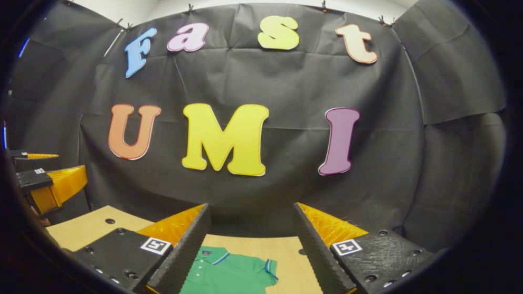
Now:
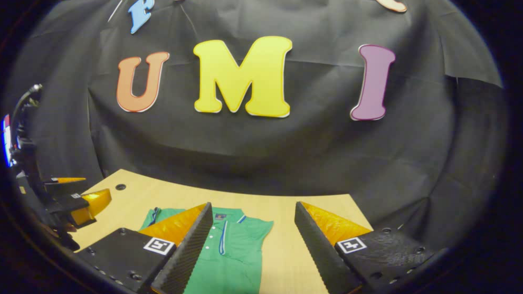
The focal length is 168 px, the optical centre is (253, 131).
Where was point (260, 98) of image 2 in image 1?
[240, 160]
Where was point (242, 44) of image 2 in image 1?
[226, 110]
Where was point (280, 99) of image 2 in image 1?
[257, 161]
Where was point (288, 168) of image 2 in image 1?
[265, 216]
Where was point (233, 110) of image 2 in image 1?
[216, 168]
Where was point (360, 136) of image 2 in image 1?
[329, 186]
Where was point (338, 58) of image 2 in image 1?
[307, 123]
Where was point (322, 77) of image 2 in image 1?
[294, 141]
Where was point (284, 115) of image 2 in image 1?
[261, 174]
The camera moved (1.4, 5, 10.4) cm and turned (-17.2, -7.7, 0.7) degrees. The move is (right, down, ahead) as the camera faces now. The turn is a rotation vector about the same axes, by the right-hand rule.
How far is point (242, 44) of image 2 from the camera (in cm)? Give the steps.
Same point in image 1: (226, 110)
Lens distortion: too large to triangulate
Depth ≈ 50.4 cm
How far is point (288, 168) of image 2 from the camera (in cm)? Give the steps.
Same point in image 1: (265, 216)
Lens distortion: too large to triangulate
Depth ≈ 60.7 cm
